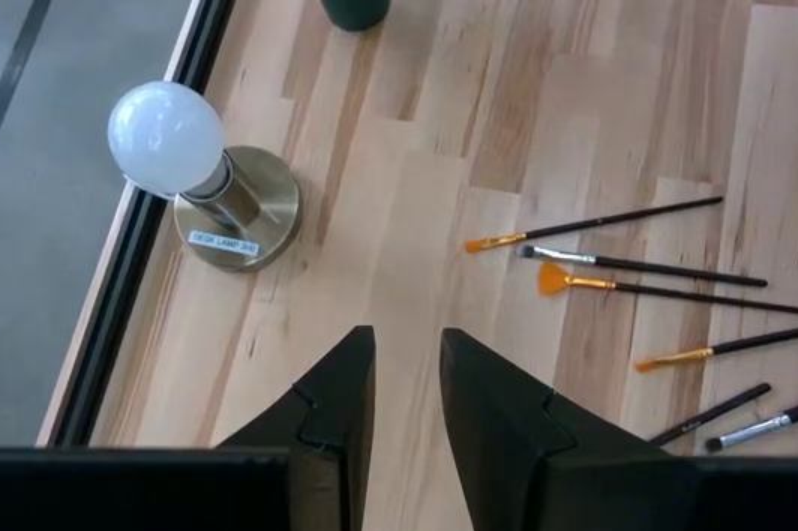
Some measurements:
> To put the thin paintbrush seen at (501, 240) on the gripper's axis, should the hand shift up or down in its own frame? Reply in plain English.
In the end effector's frame, pointing straight at the thin paintbrush seen at (501, 240) requires the gripper to move down.
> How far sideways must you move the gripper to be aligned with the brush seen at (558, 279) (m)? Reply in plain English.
With respect to the gripper tips, the lateral displacement of the brush seen at (558, 279) is 0.123 meters to the right.
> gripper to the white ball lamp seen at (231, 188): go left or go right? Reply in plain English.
To grasp the white ball lamp seen at (231, 188), the jaws have to slide left.
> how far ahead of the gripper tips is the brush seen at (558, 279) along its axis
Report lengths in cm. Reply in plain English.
Only counting the approach direction, the brush seen at (558, 279) is forward of the fingertip plane by 21.5 centimeters.
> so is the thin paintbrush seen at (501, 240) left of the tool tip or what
Nope.
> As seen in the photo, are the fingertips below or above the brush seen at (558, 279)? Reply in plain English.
The fingertips appear below the brush seen at (558, 279) in the photo.
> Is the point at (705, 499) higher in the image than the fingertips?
Nope.
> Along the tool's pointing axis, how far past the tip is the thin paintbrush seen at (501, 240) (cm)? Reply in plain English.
The forward distance from the fingertips along the tool axis to the thin paintbrush seen at (501, 240) is 23.5 centimeters.
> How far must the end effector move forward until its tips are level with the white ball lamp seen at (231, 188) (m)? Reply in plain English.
Along the gripper's pointing direction, the white ball lamp seen at (231, 188) lies ahead of the fingertips by 0.213 meters.
